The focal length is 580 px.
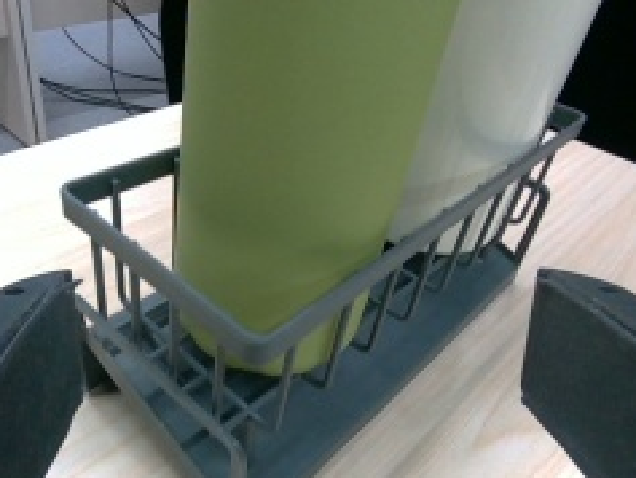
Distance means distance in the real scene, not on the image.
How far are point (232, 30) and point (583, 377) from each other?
0.10 m

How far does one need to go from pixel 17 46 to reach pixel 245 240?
1.60m

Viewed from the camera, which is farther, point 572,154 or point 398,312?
point 572,154

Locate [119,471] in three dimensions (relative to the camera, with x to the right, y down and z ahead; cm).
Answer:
(-7.5, 8.8, 21.1)

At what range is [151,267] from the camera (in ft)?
0.51

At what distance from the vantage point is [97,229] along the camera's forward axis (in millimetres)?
167

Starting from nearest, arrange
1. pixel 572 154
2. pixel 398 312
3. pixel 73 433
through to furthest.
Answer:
pixel 73 433
pixel 398 312
pixel 572 154

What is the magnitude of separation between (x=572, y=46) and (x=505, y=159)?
0.158 ft

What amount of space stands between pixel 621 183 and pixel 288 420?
1.219ft

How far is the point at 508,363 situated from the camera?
0.30m

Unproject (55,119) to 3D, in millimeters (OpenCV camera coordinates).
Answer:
(-833, -379, 1770)

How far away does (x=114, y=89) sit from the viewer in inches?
78.48

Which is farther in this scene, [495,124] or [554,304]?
[495,124]

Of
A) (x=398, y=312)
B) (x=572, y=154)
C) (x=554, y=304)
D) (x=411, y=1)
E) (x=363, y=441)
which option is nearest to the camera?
(x=554, y=304)

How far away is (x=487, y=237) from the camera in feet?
0.96

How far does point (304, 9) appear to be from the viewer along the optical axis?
129 mm

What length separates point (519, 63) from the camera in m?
0.22

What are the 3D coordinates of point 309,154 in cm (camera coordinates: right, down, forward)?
(-0.2, -2.1, 14.7)

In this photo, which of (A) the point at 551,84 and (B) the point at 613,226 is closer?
(A) the point at 551,84

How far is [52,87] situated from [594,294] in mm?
2154

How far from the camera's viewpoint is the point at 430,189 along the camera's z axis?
0.836ft

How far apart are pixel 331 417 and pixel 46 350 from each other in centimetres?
16.6

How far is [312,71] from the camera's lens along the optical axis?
0.445 ft
